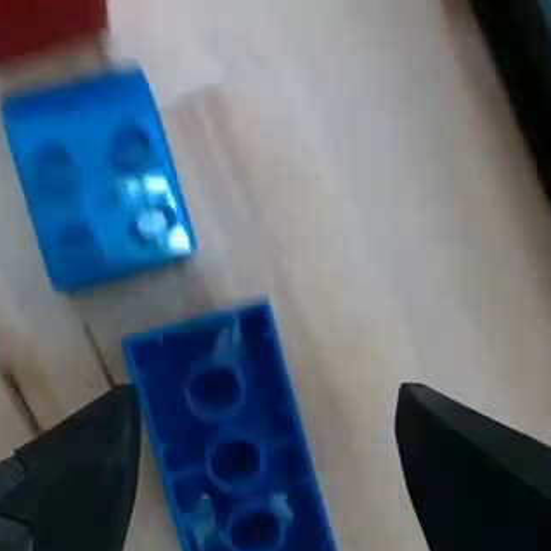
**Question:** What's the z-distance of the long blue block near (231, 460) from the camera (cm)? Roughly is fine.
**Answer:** about 12 cm

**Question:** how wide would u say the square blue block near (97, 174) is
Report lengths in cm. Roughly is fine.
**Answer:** about 3 cm

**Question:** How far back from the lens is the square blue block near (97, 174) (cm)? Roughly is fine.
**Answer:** about 12 cm

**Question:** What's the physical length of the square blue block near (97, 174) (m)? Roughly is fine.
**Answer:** about 0.04 m

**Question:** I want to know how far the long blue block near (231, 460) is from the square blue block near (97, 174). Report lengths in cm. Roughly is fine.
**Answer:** about 6 cm

